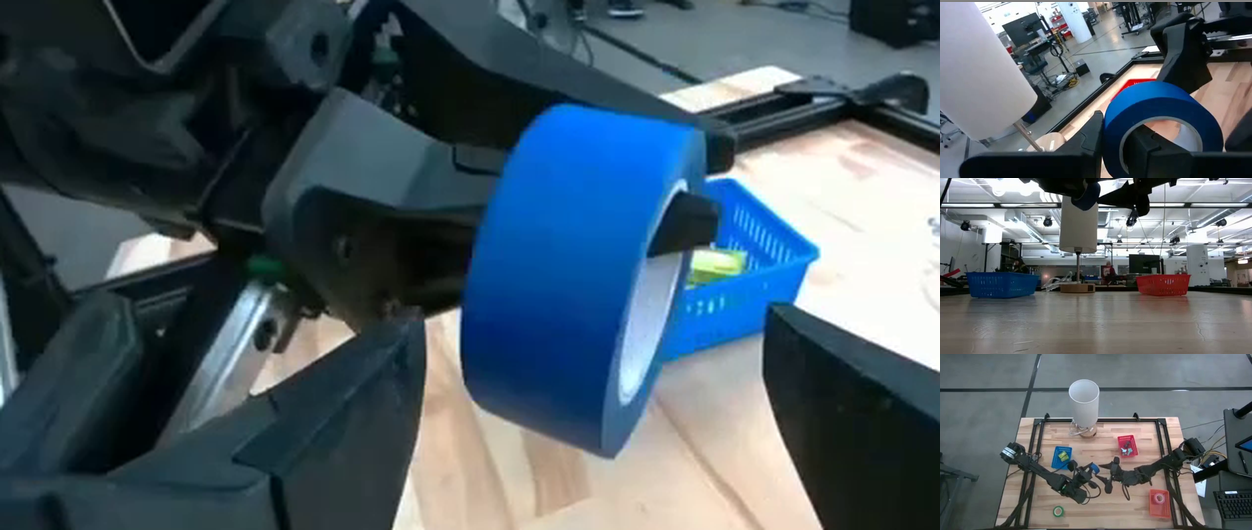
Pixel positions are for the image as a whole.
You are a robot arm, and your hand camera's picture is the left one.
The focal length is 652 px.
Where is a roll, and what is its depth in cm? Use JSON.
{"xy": [582, 276], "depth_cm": 9.4}
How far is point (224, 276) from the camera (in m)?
0.124
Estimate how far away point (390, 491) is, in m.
0.088
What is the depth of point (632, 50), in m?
3.467
